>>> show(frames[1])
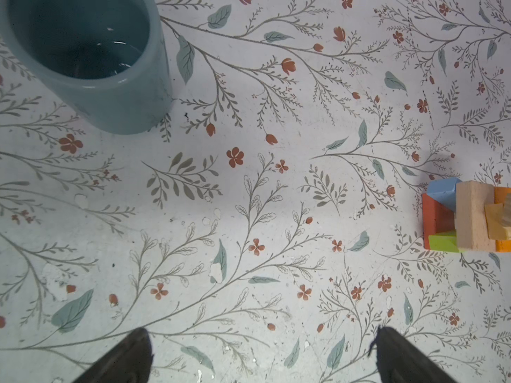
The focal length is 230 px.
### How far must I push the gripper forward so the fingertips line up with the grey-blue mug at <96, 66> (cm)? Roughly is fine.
15cm

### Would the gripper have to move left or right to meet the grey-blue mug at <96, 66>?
left

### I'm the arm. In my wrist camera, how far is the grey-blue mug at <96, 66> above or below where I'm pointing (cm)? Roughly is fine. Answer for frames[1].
up by 10cm

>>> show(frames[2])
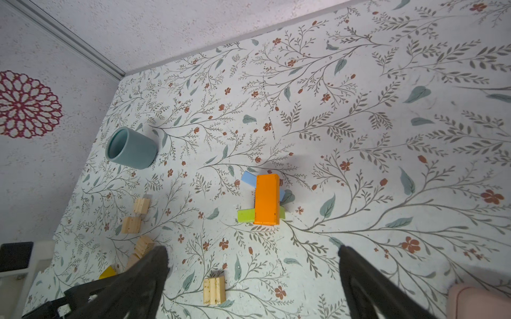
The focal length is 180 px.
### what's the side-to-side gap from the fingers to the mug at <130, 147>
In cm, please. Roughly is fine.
left by 26cm

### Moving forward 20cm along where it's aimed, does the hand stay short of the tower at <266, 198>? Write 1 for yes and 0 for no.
0

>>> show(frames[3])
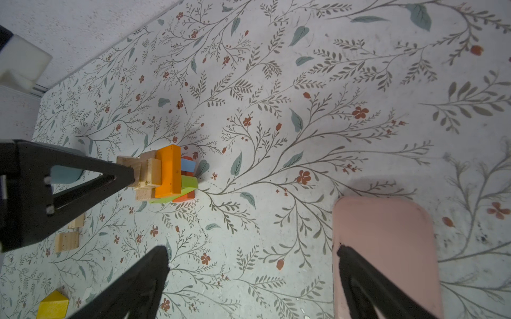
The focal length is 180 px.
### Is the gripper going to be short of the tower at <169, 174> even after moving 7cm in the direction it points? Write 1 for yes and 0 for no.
1

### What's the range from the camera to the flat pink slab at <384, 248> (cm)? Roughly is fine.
14cm

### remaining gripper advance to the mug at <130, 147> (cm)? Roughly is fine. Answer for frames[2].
28cm

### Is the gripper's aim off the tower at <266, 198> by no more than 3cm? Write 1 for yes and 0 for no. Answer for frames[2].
0

